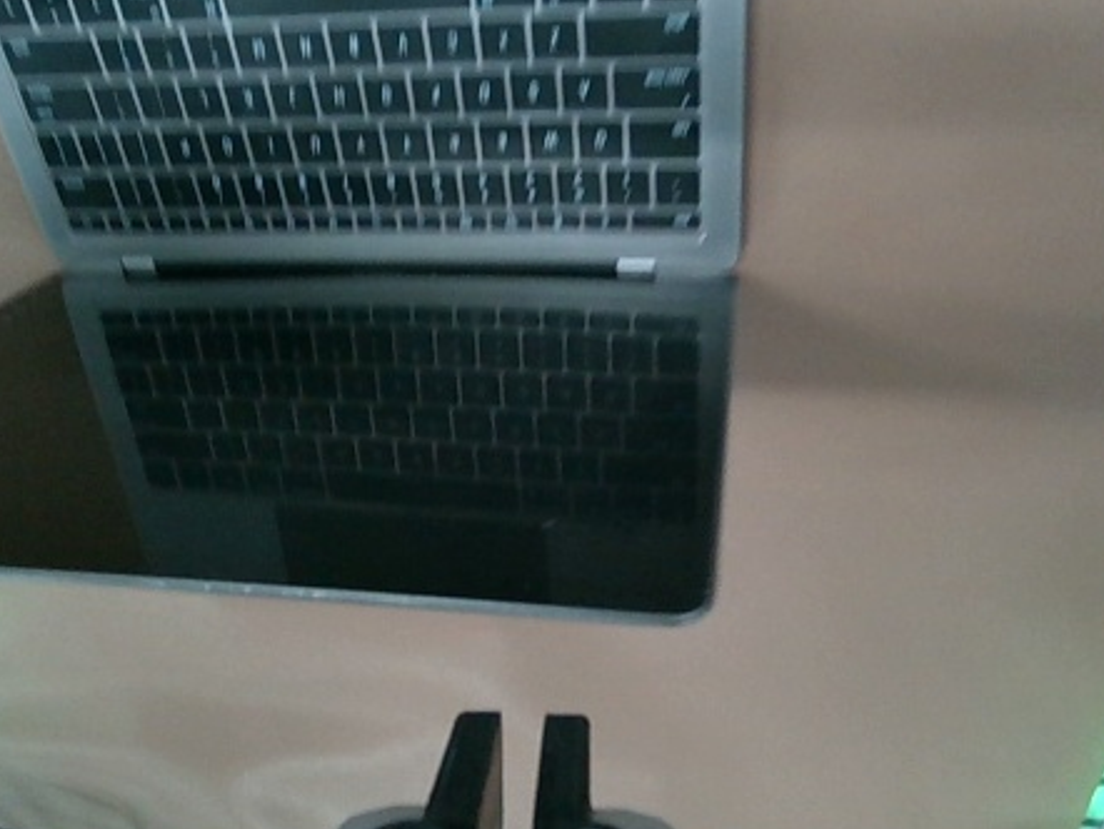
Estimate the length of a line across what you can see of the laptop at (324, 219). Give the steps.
Physical size ≈ 29.8 cm
Edge pixels: (38, 219), (740, 219)
Size in pixels = 740 - 38 = 702 px
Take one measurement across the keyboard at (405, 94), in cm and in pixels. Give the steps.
Physical size ≈ 26.8 cm
Edge pixels: (22, 101), (697, 90)
Size in pixels = √((697 - 22)² + (101 - 90)²) = 675 px
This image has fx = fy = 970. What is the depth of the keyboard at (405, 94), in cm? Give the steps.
Depth = focal length · physical size / size in pixels = 970 · 26.8 / 675 = 38.5 cm
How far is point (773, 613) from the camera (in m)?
0.489
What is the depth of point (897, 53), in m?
0.335
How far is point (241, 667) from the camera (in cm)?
57.6
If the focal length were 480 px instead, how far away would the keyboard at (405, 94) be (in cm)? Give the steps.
Depth = focal length · physical size / size in pixels = 480 · 26.8 / 675 = 19.1 cm
